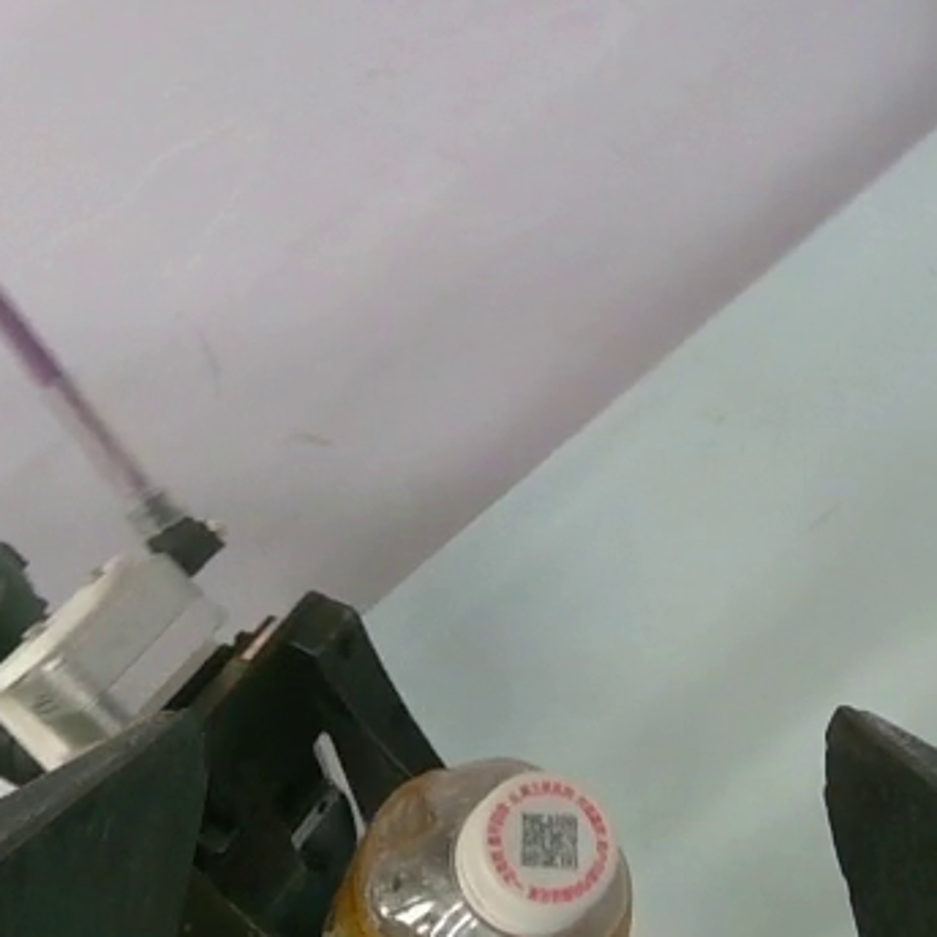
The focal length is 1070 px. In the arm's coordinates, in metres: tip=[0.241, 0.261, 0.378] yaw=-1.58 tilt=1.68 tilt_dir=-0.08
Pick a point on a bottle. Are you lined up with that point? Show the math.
Bottle: at (483, 911)
Where the gripper would land if lowered straight down: below the image
Offset right in the image ~ -0.042 m
Offset up in the image ~ 0.014 m
Image right, in the arm's axes = (cos(yaw), sin(yaw)) = (cos(-1.58), sin(-1.58)) = (-0.009, -1.000)
Image up, in the arm's axes = (-sin(yaw), cos(yaw)) = (1.000, -0.009)
Move = offset right * image right + offset up * image up = -0.042 * (-0.009, -1.000) + 0.014 * (1.000, -0.009) = (0.014, 0.042) m
New position = tip + move = (0.241, 0.261) + (0.014, 0.042) = (0.255, 0.303) m
Length of the move = sqrt(0.014**2 + 0.042**2) = 0.044 m
Lined up (within 0.02 m)? 0.044 >= 0.02, so no
